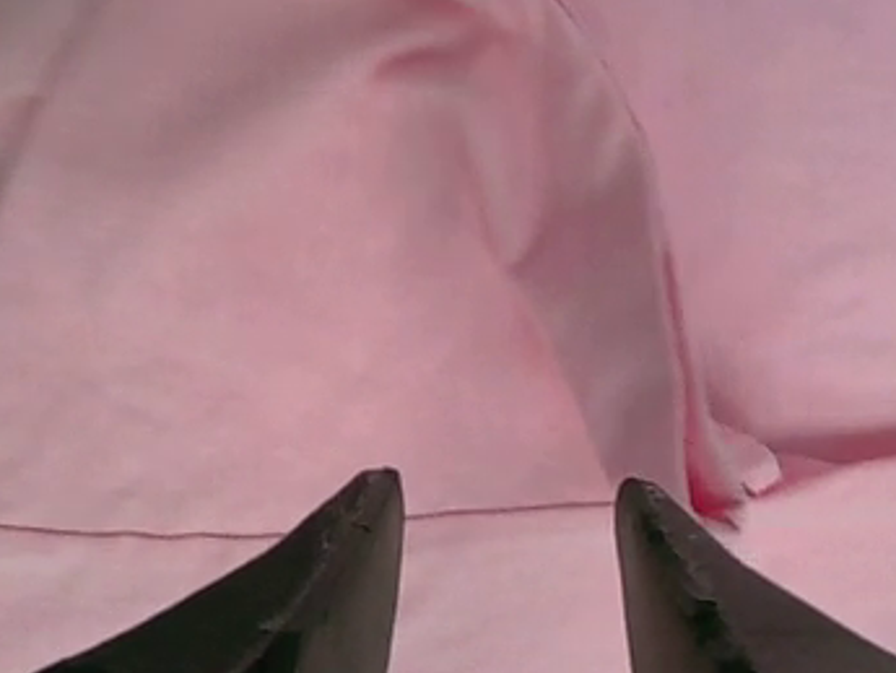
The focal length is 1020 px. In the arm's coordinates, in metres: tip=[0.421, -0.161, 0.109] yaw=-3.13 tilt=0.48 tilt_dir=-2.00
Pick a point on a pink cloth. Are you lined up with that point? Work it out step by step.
Pink cloth: at (855, 154)
Going straight down, the gripper lands at: (423, 287)
Offset right in the image ~ 0.102 m
Offset up in the image ~ 0.027 m
Image right, in the arm's axes = (cos(yaw), sin(yaw)) = (cos(-3.13), sin(-3.13)) = (-1.000, -0.012)
Image up, in the arm's axes = (-sin(yaw), cos(yaw)) = (0.012, -1.000)
Move = offset right * image right + offset up * image up = 0.102 * (-1.000, -0.012) + 0.027 * (0.012, -1.000) = (-0.102, -0.028) m
New position = tip + move = (0.421, -0.161) + (-0.102, -0.028) = (0.319, -0.189) m
Distance to move = sqrt((-0.102)**2 + (-0.028)**2) = 0.106 m
Lined up (within 0.02 m)? 0.106 >= 0.02, so no
